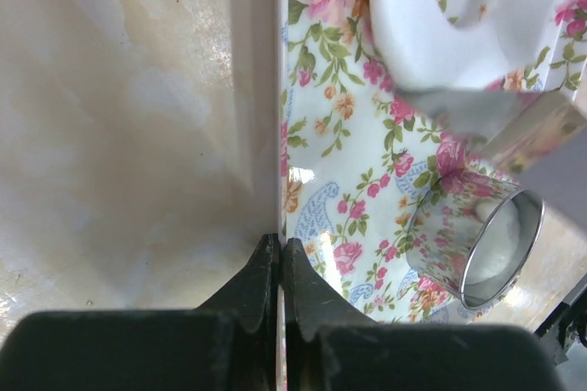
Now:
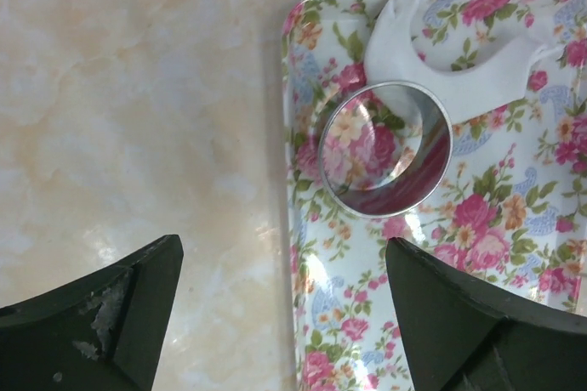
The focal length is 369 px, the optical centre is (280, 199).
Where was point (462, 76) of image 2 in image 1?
out of view
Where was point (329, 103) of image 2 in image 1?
out of view
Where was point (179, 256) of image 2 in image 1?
on the gripper
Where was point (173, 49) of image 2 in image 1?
out of view
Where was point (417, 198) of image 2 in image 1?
moved
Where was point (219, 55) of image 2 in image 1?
out of view
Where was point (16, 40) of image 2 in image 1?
out of view
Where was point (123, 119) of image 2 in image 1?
out of view
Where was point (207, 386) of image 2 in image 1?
out of view
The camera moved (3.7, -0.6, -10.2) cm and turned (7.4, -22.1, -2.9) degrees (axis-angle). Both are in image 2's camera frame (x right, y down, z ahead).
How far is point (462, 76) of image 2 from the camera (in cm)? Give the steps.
Same point in image 1: out of view, so can't triangulate
Depth by eye ≈ 21.5 cm
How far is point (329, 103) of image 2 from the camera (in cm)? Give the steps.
Same point in image 1: out of view, so can't triangulate
Depth by eye ≈ 21.5 cm
